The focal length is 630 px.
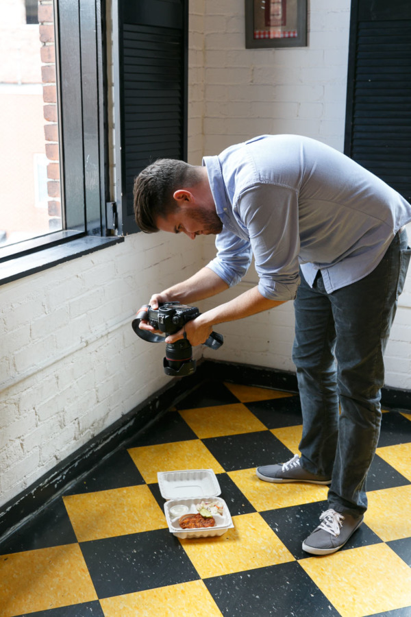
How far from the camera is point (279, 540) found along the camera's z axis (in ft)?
7.27

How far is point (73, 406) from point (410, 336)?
164 centimetres

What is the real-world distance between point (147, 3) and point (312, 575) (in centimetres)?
220

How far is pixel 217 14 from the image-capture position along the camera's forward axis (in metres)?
3.02

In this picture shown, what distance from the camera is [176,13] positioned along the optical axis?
2711 mm

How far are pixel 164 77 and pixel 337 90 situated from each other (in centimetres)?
81

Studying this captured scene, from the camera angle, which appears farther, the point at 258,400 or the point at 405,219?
the point at 258,400

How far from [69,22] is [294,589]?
7.01ft

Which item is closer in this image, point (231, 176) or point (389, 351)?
point (231, 176)

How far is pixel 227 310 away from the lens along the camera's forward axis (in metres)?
1.89

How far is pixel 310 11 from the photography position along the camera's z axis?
2.85 m

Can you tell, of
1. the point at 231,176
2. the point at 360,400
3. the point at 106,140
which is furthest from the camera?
the point at 106,140

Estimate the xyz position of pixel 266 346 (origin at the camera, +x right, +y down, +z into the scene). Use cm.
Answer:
(32, 20, 337)

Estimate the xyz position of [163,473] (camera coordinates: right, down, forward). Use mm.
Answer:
(-169, 660, 2523)

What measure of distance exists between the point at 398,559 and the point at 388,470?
0.56 m

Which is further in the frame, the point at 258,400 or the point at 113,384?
the point at 258,400

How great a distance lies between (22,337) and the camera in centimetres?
215

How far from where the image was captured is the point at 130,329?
2.79m

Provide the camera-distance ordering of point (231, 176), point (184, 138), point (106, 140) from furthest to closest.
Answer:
point (184, 138), point (106, 140), point (231, 176)

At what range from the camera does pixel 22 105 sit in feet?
7.36

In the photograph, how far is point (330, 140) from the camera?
117 inches

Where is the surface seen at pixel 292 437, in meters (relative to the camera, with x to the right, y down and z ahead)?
(0.40, 0.59, 2.89)

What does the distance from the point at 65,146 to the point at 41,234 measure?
0.37 meters
